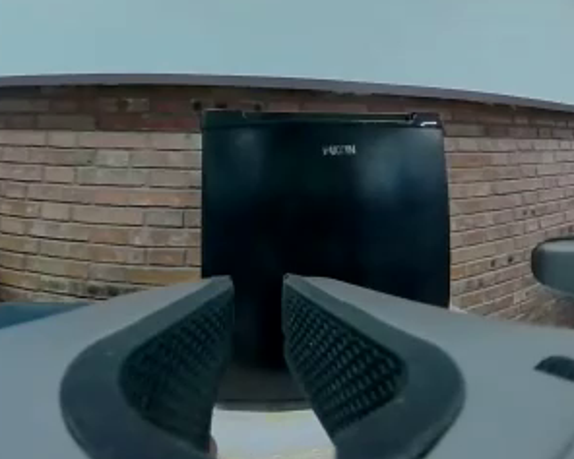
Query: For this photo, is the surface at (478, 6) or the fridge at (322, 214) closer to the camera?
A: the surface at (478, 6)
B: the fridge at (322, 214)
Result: B: the fridge at (322, 214)
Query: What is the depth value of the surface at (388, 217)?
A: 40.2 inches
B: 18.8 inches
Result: B: 18.8 inches
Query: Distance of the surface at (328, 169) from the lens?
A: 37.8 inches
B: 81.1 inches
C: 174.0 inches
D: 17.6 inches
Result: D: 17.6 inches
